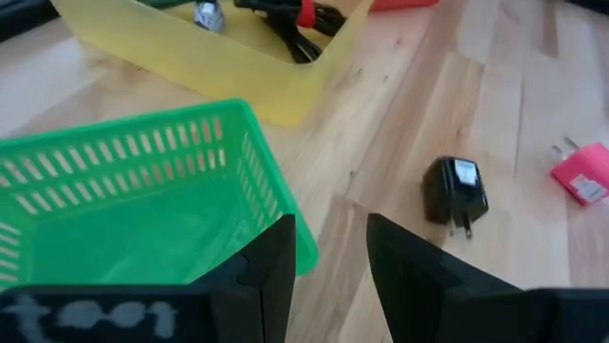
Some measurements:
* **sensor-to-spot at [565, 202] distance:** 25 cm.
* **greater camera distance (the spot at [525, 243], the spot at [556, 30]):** The spot at [556, 30].
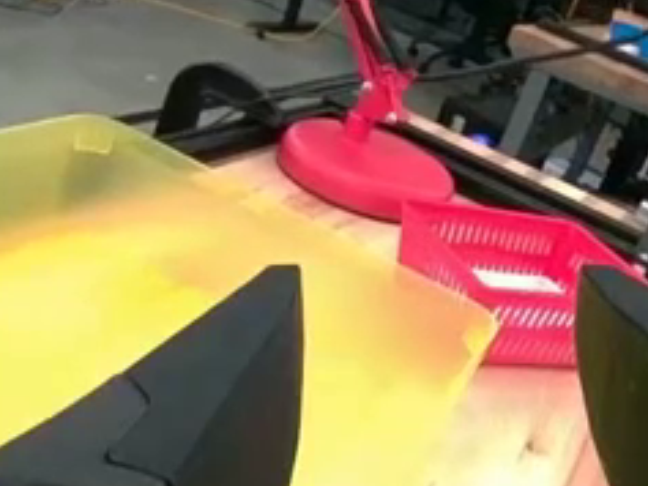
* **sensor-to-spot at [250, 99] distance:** 73 cm.
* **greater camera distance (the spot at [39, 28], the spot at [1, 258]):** The spot at [39, 28].
